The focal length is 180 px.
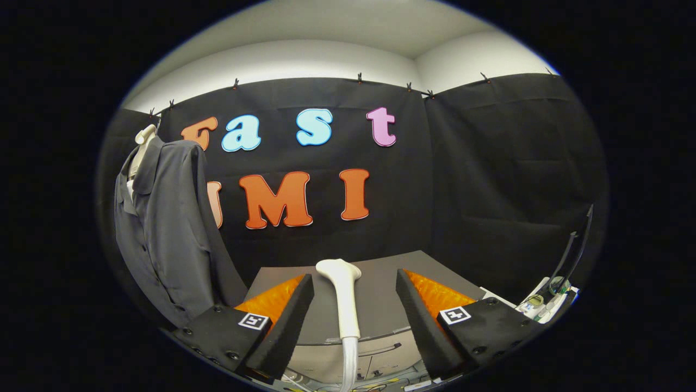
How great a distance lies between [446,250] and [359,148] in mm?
989

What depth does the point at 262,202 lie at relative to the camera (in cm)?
87.6

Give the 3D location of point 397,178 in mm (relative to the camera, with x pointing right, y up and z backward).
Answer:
(288, 187, -1129)

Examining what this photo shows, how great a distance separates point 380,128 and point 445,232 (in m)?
0.93

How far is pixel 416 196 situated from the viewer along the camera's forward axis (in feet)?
3.87

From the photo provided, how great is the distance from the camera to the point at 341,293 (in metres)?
0.32

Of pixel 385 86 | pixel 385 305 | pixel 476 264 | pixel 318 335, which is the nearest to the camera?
pixel 318 335

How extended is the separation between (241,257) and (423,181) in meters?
1.33

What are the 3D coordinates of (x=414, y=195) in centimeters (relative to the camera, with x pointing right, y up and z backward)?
(41.9, 6.4, -117.3)

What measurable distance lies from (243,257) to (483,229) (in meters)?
1.44

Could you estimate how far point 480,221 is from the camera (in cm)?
86.9

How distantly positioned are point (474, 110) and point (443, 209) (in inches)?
33.35

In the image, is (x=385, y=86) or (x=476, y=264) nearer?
(x=476, y=264)

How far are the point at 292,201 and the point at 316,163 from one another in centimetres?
27.2

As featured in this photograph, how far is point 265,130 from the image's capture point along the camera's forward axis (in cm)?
83.8

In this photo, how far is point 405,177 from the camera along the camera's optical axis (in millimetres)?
1145

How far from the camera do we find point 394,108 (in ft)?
3.56

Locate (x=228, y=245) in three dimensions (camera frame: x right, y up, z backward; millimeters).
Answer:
(-742, -289, -838)

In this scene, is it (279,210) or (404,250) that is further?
(404,250)

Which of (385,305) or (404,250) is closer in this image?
(385,305)

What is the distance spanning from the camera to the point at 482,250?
32.87 inches

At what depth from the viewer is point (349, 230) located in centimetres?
105.9

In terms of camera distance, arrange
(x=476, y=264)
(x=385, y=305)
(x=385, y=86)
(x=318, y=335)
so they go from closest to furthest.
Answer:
1. (x=318, y=335)
2. (x=385, y=305)
3. (x=476, y=264)
4. (x=385, y=86)
